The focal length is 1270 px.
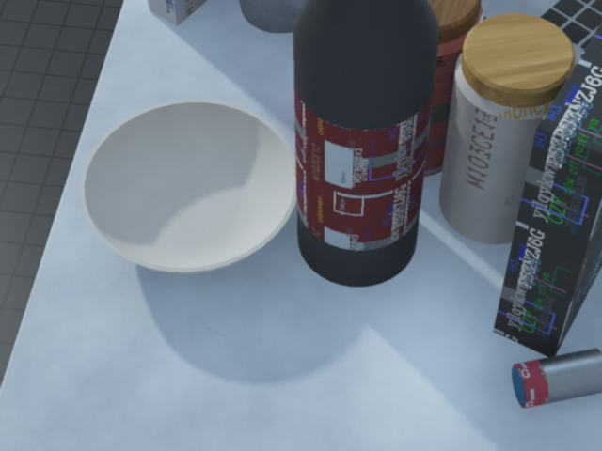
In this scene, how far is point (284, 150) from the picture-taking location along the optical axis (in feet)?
2.67

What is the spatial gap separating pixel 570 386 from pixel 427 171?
0.589ft

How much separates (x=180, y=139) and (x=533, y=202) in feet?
0.91

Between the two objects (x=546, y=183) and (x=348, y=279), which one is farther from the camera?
(x=348, y=279)

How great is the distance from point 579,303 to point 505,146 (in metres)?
0.11

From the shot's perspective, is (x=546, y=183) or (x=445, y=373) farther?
(x=445, y=373)

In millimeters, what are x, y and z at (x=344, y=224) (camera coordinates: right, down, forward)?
(25, -1, 737)

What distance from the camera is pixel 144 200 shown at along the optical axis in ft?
2.71

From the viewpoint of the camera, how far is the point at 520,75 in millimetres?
695

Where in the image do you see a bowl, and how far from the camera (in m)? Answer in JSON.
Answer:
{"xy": [189, 186], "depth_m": 0.831}

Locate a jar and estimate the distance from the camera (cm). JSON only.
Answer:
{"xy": [499, 120], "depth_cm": 70.6}

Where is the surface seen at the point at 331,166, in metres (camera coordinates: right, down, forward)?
(0.017, -0.032, 0.698)

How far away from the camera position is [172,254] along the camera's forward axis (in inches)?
31.48

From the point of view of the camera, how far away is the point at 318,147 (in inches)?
27.30

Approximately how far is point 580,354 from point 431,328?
9.2 cm

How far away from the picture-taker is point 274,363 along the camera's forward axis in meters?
0.76

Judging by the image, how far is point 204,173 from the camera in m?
0.84

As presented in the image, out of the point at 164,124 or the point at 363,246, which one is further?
the point at 164,124

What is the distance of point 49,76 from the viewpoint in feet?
6.95
